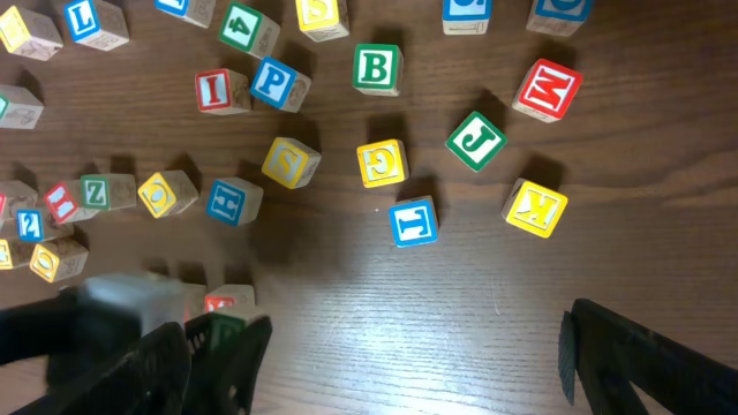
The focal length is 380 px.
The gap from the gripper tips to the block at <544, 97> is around 20.8cm.
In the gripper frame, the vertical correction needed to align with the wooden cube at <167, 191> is 4.7cm down.
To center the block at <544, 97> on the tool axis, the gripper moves 11.2cm right and 3.6cm up.
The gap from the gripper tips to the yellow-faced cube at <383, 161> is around 18.3cm.
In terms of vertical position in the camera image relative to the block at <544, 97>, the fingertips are further down.
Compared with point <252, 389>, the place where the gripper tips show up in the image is higher.
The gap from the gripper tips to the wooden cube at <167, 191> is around 27.6cm.
